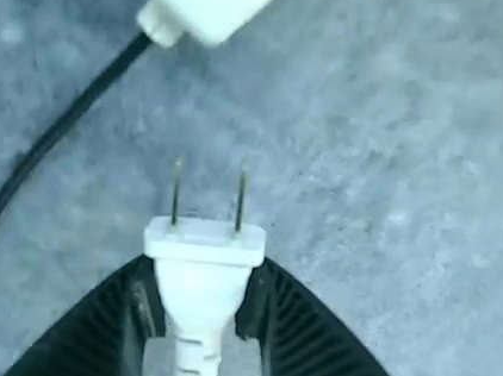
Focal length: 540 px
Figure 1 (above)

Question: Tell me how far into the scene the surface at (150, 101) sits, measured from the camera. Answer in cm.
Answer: 13 cm.

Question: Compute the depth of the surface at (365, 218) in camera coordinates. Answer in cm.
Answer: 15 cm.

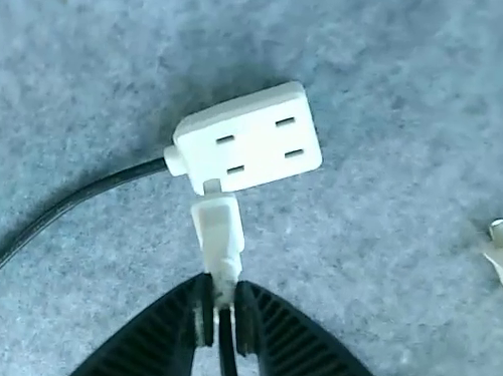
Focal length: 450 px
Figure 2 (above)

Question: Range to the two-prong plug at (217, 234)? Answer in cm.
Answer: 13 cm.

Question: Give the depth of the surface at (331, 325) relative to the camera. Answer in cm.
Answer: 22 cm.

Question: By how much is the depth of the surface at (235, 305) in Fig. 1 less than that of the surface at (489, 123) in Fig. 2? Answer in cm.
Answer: 6 cm.

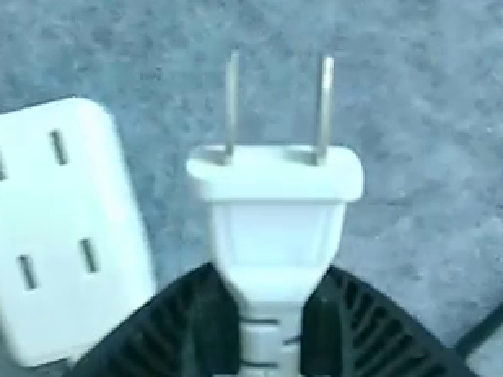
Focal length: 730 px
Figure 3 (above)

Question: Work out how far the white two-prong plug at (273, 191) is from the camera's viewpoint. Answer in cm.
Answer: 10 cm.

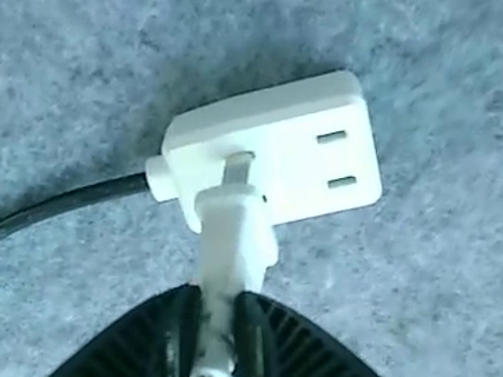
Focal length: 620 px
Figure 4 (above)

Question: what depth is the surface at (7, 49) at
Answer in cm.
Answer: 14 cm.

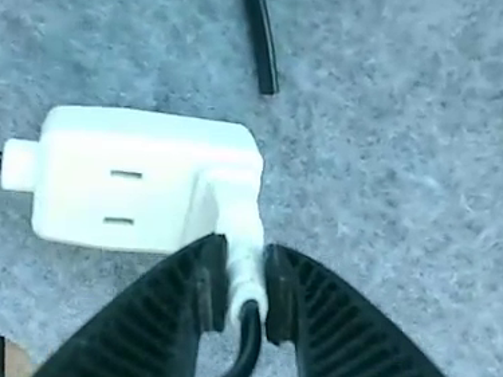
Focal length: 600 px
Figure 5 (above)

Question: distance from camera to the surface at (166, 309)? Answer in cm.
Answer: 10 cm.

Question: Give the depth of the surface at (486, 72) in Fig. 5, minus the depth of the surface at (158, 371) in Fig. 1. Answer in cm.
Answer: -4 cm.

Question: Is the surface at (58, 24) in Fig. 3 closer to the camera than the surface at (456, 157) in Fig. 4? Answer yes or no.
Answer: No.

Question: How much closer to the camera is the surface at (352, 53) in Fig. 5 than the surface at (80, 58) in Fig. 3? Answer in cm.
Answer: 4 cm.

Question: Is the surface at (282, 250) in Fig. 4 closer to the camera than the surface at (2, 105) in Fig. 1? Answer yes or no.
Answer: No.

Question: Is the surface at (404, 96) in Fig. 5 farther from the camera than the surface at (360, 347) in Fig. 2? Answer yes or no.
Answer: No.

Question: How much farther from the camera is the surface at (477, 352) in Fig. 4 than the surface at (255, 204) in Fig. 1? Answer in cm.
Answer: 2 cm.

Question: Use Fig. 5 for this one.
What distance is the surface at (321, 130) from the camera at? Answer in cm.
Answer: 13 cm.

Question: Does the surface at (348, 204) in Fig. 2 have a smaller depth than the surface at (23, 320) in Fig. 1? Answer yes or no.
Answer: No.

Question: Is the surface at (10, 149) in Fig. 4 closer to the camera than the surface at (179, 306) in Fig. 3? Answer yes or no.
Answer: No.

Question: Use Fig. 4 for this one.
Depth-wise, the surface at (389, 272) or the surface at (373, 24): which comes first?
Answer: The surface at (373, 24).

